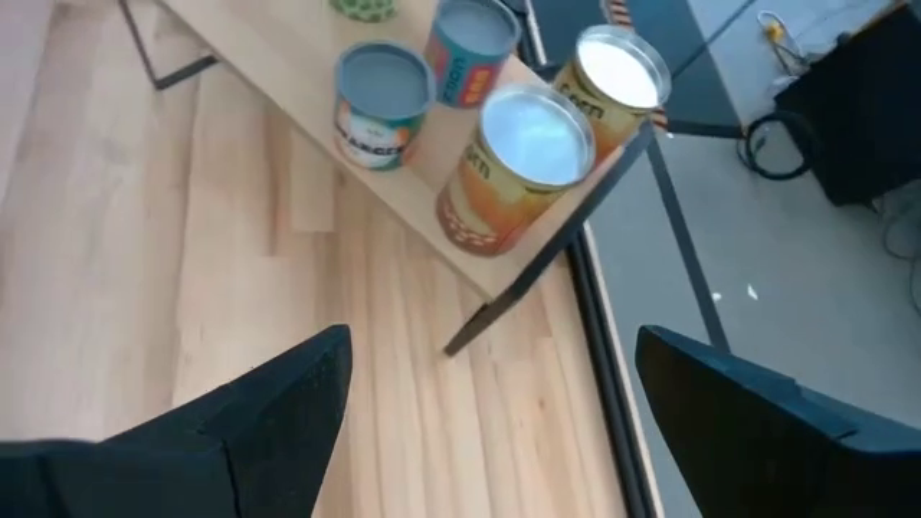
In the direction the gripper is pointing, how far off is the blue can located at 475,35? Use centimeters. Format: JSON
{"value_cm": 28.0}
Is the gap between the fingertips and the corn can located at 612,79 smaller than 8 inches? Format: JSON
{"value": false}
